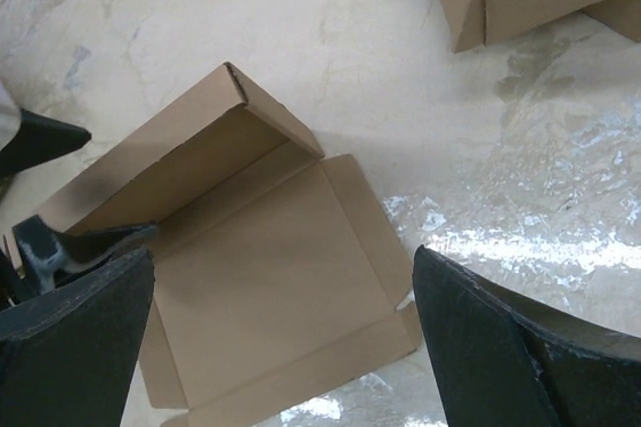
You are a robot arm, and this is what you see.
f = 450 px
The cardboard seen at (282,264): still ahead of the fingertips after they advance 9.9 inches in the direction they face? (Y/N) N
